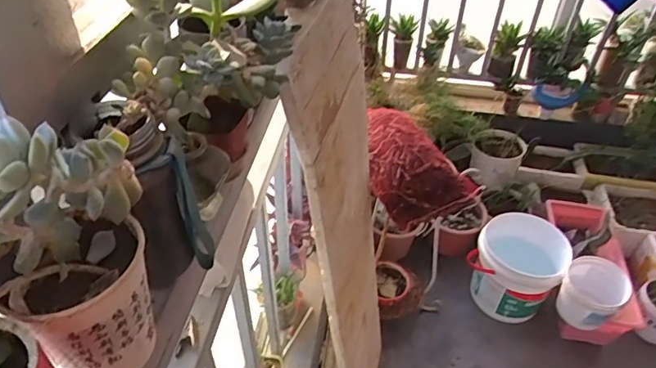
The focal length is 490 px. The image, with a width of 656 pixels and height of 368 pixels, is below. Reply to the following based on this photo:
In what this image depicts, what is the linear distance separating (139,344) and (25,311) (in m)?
0.084

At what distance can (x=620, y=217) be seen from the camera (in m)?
1.817

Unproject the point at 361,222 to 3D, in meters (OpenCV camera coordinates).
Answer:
(0.068, 0.079, 0.992)

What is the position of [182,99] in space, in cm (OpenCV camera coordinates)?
(-10.4, -6.0, 34.9)

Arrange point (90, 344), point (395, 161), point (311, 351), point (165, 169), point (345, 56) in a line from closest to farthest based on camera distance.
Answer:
1. point (90, 344)
2. point (165, 169)
3. point (345, 56)
4. point (395, 161)
5. point (311, 351)

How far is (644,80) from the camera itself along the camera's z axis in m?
2.065

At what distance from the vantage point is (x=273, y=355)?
101.2 cm

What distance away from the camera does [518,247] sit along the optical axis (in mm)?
1561

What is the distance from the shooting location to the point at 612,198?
6.271 feet

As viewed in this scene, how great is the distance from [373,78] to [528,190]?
733 millimetres

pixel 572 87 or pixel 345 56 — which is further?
pixel 572 87

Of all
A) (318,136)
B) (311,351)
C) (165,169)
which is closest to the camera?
(165,169)

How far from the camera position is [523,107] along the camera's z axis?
2.168m

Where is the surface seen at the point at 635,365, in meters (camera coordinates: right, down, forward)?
(0.932, 0.553, 1.488)

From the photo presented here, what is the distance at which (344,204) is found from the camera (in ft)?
2.812

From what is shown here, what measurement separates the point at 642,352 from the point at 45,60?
177.6 cm

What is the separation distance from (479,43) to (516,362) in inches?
50.23

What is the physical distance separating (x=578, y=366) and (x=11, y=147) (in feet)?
5.408

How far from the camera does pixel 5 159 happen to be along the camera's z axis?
0.204 metres

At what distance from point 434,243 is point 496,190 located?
12.98 inches

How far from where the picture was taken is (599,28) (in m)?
2.256

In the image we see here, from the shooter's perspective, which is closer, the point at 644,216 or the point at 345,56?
the point at 345,56

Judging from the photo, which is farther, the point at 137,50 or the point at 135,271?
the point at 137,50
